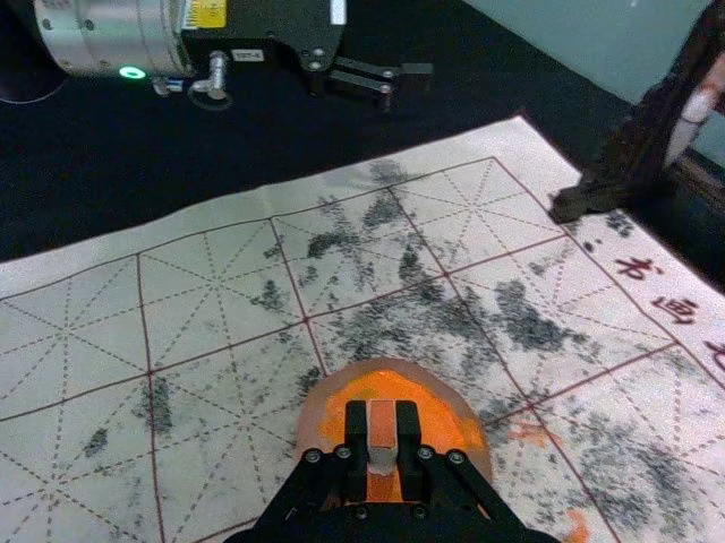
Q: Tell me how far into the scene the dish @ [308, 437] sits, measured from the camera.
A: 221 mm B: 446 mm
A: A
Q: How far do you reckon the spot at pixel [321, 367] is from the dish @ [308, 437]?
A: 88 mm B: 49 mm
A: B
Q: What is the distance between the camera and the spot at pixel [395, 270]?
A: 142 mm B: 659 mm C: 305 mm D: 1421 mm
A: C
Q: Is the separation between the spot at pixel [576, 479] and the camera under 300 mm?
A: No B: Yes
A: B
Q: At what distance from the camera does the spot at pixel [289, 404] appear?
A: 248 mm B: 171 mm
A: A
Q: How far off is the spot at pixel [70, 384] from the spot at pixel [554, 239]?
A: 327 mm B: 1238 mm C: 636 mm D: 168 mm
A: A
